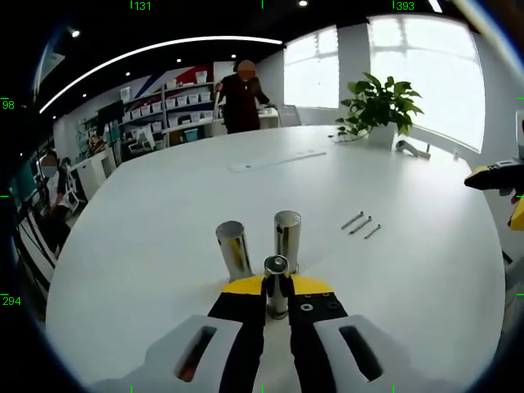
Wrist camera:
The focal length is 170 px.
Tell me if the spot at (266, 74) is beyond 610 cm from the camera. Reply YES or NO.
NO
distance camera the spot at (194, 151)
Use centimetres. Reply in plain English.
Looking through the camera, the spot at (194, 151) is about 60.3 cm away.
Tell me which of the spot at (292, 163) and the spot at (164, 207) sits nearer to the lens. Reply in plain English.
Between the spot at (292, 163) and the spot at (164, 207), the one closer to the camera is the spot at (164, 207).
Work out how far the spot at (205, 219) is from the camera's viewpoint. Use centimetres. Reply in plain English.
From the viewpoint of this photo, the spot at (205, 219) is 23.0 cm away.
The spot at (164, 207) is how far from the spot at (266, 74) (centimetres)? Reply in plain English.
The spot at (266, 74) and the spot at (164, 207) are 539.1 cm apart.
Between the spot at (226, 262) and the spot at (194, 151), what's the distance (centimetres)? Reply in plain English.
The distance of the spot at (226, 262) from the spot at (194, 151) is about 59.6 cm.
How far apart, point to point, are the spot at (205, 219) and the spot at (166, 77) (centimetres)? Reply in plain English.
Measured in 3D, the distance from the spot at (205, 219) to the spot at (166, 77) is 563.8 cm.
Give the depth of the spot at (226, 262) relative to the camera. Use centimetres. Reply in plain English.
Along the camera's viewing axis, the spot at (226, 262) is 12.4 cm out.
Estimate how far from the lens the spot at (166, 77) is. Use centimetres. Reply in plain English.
From the lens, the spot at (166, 77) is about 337.0 cm away.
